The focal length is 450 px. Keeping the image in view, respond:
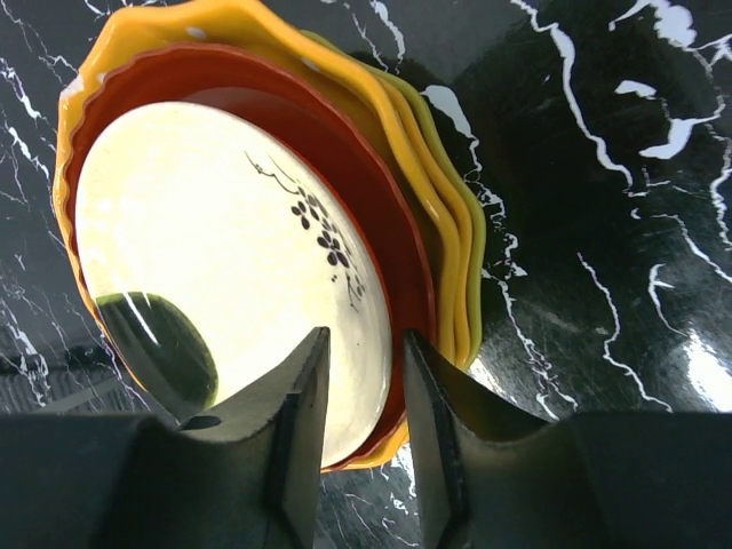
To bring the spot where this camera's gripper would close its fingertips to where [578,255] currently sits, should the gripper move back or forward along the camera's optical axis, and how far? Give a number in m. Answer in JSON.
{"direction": "forward", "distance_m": 0.019}

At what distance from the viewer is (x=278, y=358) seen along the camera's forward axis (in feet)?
0.643

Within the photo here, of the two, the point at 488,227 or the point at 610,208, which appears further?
the point at 488,227

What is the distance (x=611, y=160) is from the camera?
0.155m

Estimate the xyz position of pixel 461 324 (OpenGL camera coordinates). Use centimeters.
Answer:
(3.1, -1.5, -15.3)

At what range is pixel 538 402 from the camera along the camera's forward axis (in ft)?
0.624

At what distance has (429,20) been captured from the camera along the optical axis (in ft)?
0.562

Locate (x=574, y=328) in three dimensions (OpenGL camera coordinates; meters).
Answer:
(0.080, -0.019, -0.175)

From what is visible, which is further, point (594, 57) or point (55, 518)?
point (594, 57)

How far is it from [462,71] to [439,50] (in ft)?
0.041

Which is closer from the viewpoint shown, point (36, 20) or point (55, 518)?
point (55, 518)

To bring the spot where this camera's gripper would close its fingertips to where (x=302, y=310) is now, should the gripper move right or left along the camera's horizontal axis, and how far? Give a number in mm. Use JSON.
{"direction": "left", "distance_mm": 25}

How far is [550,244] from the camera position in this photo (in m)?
0.171

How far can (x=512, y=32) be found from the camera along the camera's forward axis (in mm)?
159

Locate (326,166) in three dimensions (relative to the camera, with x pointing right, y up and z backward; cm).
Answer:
(-1.4, 3.5, -13.8)

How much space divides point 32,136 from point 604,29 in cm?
36.4

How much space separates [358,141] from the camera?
129mm

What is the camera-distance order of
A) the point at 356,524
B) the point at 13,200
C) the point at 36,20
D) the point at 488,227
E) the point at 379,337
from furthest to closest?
the point at 13,200, the point at 36,20, the point at 356,524, the point at 488,227, the point at 379,337

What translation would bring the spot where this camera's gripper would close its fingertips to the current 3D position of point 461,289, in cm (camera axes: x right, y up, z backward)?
(3.2, 1.6, 0.2)

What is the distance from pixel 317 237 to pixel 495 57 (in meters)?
0.094

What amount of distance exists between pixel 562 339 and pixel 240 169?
0.453ft

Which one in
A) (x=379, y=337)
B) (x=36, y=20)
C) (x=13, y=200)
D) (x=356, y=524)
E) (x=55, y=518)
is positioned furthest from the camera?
(x=13, y=200)

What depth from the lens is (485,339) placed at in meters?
0.194

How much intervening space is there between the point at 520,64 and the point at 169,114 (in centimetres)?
12.3

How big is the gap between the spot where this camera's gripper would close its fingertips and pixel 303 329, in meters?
0.041

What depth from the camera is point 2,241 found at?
1.246 ft

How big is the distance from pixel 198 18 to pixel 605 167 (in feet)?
0.477
